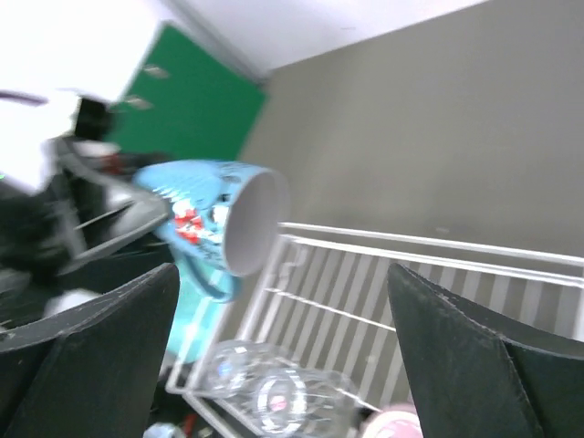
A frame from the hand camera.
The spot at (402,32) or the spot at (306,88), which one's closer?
The spot at (402,32)

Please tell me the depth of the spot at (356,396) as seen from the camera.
About 43.4 cm

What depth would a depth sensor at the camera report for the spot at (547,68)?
About 45.0 cm

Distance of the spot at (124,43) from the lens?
About 77.6 cm

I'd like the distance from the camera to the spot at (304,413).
About 32.9 cm

